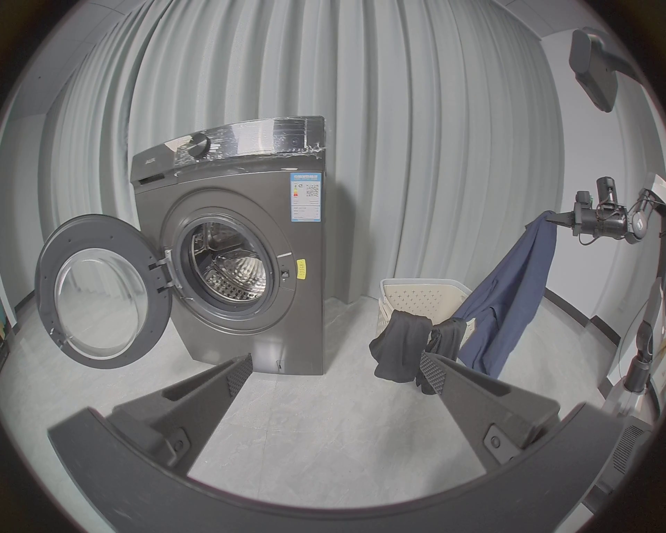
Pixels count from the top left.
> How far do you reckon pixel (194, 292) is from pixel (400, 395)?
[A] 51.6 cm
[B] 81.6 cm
[B]
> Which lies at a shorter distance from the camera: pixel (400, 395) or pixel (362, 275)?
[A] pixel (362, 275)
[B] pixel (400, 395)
[B]
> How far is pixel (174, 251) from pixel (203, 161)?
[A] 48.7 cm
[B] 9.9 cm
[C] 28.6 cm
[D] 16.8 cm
[C]
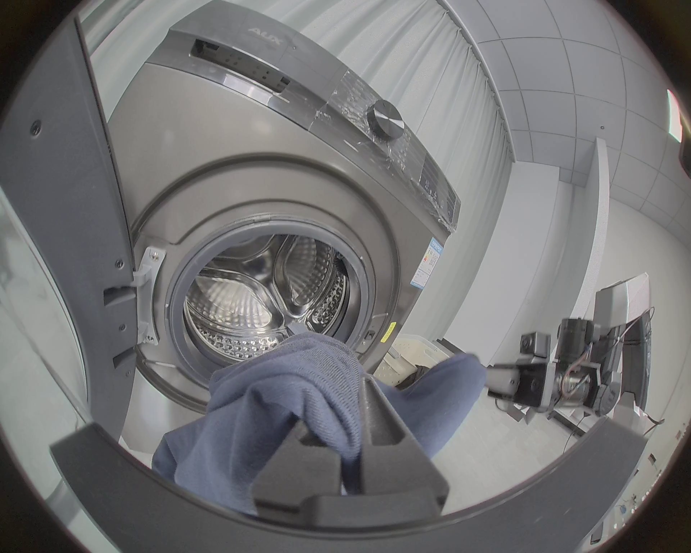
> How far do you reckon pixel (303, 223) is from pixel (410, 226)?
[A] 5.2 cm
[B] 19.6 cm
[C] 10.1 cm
[B]
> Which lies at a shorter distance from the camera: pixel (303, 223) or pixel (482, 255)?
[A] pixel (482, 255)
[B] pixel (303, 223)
[B]
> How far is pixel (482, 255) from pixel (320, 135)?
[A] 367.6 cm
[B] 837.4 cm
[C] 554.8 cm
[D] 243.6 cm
[D]
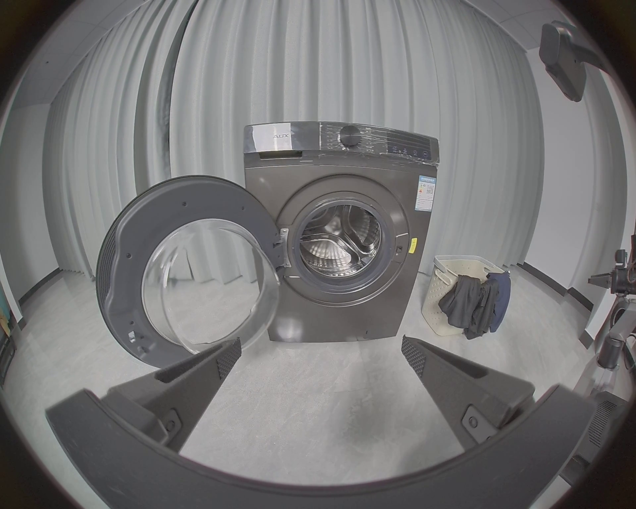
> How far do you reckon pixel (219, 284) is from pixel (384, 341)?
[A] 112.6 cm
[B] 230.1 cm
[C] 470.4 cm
[A]
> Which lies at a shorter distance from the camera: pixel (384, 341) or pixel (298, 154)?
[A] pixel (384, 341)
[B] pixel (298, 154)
[B]
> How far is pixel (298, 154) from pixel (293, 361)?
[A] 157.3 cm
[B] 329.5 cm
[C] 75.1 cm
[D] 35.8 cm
[C]
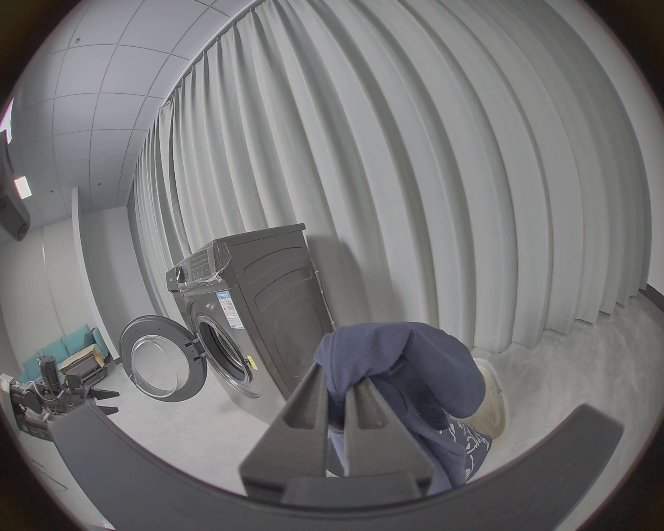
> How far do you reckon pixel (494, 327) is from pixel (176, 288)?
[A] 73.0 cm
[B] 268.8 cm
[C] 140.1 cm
[C]
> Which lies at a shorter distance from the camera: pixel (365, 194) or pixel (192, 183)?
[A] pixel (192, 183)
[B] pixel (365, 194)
[B]
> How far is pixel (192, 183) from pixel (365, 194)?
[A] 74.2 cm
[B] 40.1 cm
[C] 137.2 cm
[C]
